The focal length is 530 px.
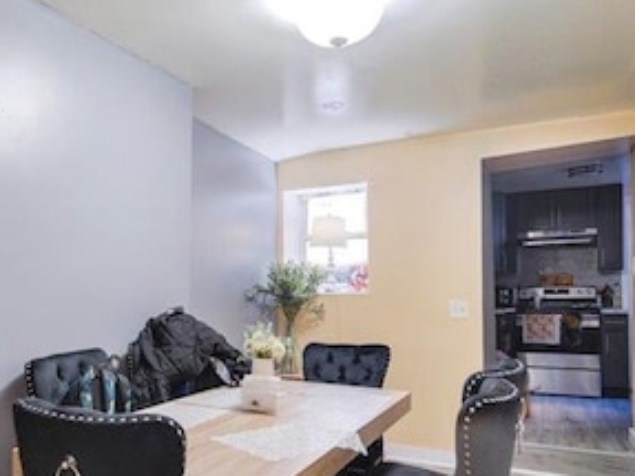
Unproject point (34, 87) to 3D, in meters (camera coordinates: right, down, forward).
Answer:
(-1.23, -0.65, 2.14)

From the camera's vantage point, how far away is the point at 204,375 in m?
2.82

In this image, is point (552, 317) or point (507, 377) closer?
point (507, 377)

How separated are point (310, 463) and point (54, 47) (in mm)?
2069

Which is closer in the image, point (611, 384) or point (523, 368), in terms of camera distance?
point (523, 368)

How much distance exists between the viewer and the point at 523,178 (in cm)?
680

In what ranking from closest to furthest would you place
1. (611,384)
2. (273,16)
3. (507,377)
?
(507,377) < (273,16) < (611,384)

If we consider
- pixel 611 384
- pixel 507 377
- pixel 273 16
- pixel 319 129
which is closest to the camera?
pixel 507 377

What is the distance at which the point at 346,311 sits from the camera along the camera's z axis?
4.75m

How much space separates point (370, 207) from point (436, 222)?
57 centimetres

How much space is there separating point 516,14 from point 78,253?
7.49 ft

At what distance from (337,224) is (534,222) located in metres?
3.49

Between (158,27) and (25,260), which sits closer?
(25,260)

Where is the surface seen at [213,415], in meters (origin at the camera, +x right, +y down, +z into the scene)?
(-0.43, 0.72, 2.04)

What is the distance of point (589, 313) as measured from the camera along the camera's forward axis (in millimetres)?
6844

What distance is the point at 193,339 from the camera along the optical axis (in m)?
2.79

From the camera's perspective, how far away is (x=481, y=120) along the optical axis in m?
4.27

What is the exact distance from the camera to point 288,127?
420 cm

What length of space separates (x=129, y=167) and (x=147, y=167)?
0.51ft

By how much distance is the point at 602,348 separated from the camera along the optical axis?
6710mm

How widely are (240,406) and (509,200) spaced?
19.7 ft

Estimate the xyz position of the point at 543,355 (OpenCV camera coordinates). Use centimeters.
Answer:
(260, 146, 687)

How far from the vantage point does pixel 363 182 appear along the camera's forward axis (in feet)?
15.9
